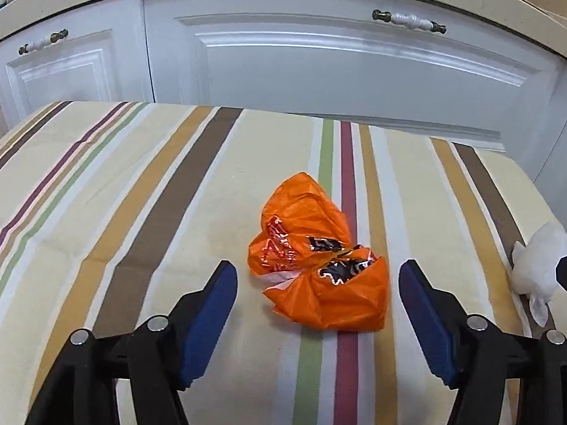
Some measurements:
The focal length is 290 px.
dist the white tissue near (534, 261) to the orange bag near (332, 282):
0.148 metres
the orange bag or the white tissue in front:
the orange bag
the orange bag physical width:
0.052 metres
